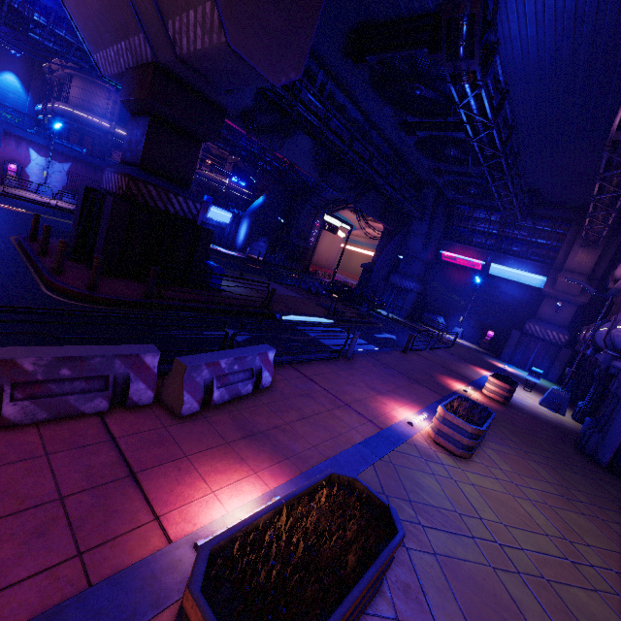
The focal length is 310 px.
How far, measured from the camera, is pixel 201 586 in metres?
2.25

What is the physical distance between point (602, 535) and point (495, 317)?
2680cm

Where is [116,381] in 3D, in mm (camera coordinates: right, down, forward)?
(-2944, 1085, 4723)

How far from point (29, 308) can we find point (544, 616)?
7.72 meters

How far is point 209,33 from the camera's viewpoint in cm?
809

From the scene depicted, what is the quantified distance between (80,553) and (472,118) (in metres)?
16.0

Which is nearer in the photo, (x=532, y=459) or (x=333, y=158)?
(x=532, y=459)

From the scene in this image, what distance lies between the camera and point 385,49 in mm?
12305

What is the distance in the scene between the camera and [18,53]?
3503 centimetres

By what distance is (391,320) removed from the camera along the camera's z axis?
28141 mm

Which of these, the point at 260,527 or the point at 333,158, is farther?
the point at 333,158

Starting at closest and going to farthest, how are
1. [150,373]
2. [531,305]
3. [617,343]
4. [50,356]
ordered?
[50,356] < [150,373] < [617,343] < [531,305]

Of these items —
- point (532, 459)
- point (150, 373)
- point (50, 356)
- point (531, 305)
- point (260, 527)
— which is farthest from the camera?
point (531, 305)

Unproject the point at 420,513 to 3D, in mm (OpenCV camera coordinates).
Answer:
(1715, 3166, 4836)

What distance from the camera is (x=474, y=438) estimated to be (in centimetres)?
688

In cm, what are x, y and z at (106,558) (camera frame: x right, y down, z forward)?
(-188, 228, 285)

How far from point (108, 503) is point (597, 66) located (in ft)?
59.5

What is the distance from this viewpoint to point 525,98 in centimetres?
1384

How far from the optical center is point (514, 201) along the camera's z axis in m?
18.6

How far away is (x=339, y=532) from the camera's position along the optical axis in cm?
284

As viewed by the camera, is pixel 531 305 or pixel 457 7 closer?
pixel 457 7

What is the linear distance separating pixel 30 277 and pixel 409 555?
11.6 m

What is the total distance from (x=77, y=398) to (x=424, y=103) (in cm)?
1822
